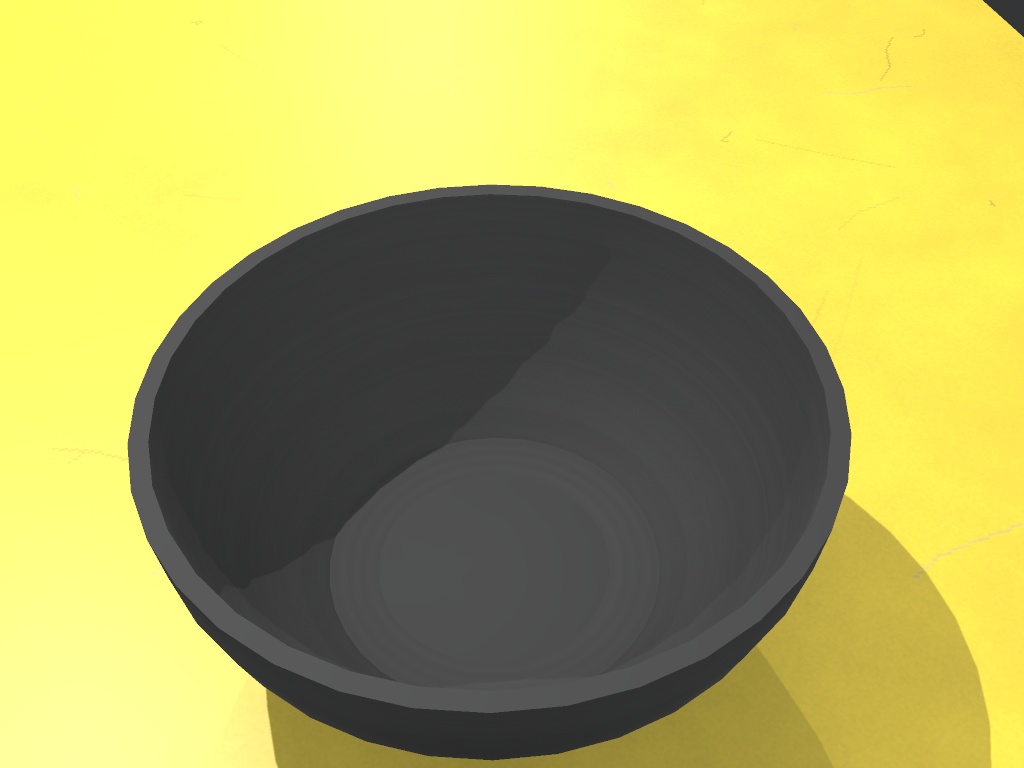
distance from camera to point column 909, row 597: 0.213 meters
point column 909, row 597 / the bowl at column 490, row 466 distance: 0.079 meters
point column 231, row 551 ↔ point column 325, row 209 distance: 0.121 meters
